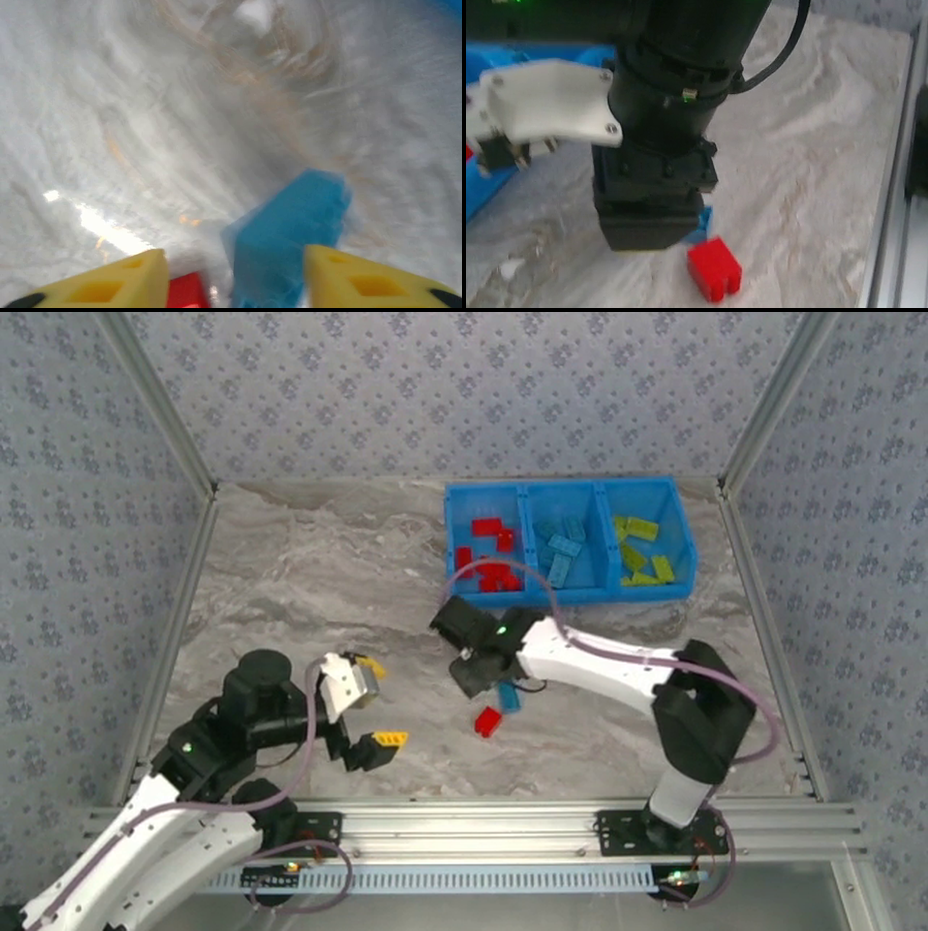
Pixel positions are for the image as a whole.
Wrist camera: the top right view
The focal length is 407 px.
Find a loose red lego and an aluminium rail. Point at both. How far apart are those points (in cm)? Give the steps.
Loose red lego: at (713, 269), depth ≈ 32.6 cm
Aluminium rail: at (920, 291), depth ≈ 35.3 cm
Offset in the image plane ≈ 18.3 cm
Depth offset = 35.3 − 32.6 = 2.7 cm
Total distance = √(offset in the image plane² + depth offset²) = √(18.3² + 2.7²) = 18.5 cm
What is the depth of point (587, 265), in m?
0.36
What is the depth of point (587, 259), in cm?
36.4
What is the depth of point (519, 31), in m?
0.13
